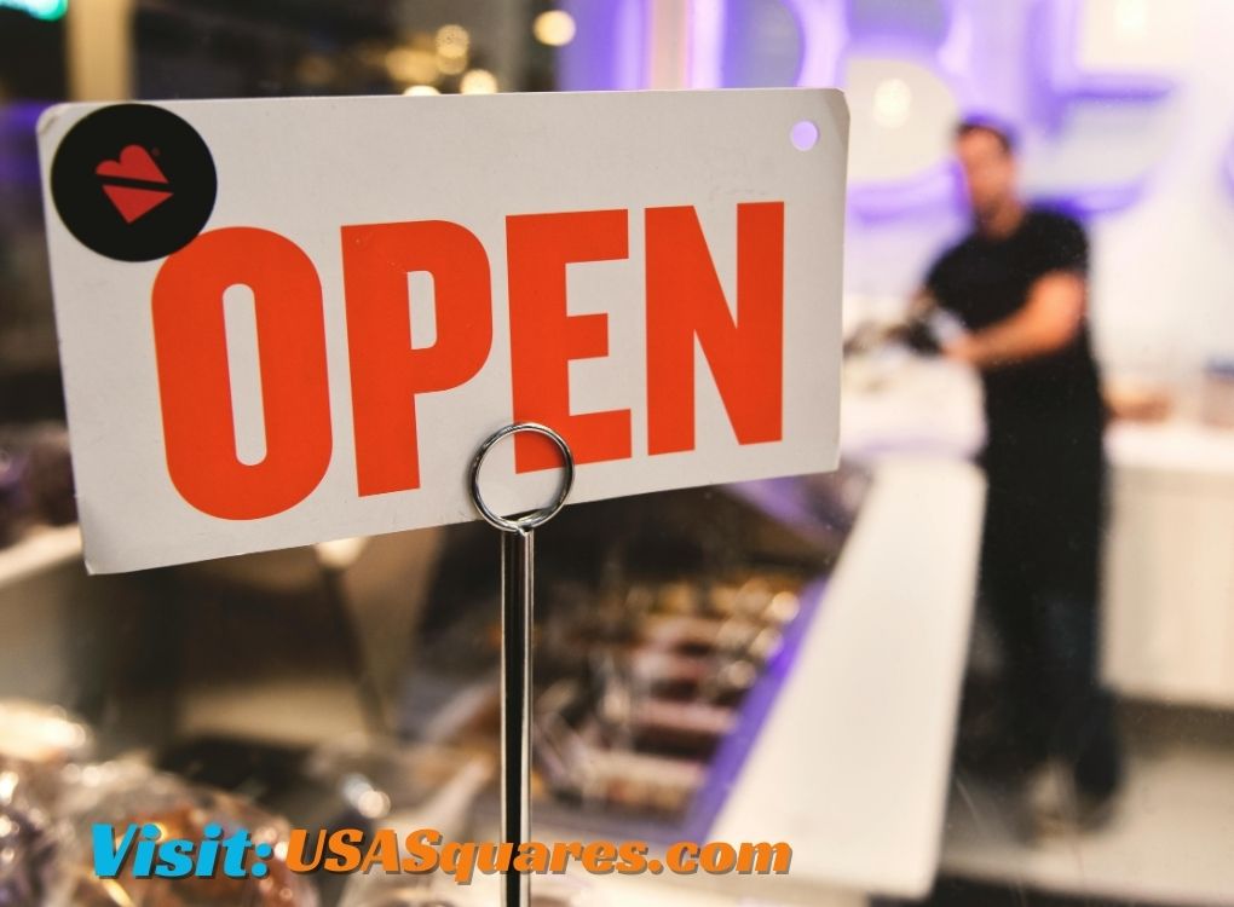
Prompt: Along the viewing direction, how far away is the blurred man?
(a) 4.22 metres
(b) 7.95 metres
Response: a

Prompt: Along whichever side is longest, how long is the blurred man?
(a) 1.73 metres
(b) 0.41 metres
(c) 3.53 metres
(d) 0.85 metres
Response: a

